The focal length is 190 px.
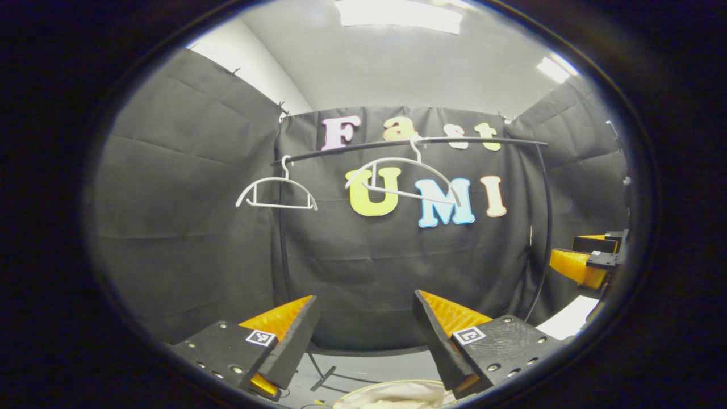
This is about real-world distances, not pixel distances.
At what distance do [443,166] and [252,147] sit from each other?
1207 mm

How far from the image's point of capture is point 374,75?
70.09 inches

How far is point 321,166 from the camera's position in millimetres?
1098

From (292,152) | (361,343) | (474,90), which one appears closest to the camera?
(361,343)

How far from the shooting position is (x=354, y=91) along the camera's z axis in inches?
84.43

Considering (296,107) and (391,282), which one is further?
(296,107)

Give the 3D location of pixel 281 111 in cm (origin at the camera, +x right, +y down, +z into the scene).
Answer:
(-71.5, -96.2, 125.8)

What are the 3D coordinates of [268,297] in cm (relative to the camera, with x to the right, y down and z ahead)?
(-54.8, 58.6, 82.5)

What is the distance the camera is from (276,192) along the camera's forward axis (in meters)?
1.111

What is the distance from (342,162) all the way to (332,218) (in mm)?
396

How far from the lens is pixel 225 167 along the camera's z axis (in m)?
0.744

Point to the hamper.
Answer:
(392, 396)

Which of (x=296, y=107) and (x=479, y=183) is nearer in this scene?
(x=479, y=183)

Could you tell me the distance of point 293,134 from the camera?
1210 millimetres

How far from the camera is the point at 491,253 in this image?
2.659ft

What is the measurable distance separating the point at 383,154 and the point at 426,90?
5.949ft

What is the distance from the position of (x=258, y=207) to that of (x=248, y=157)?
362mm

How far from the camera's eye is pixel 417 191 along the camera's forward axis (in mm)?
986
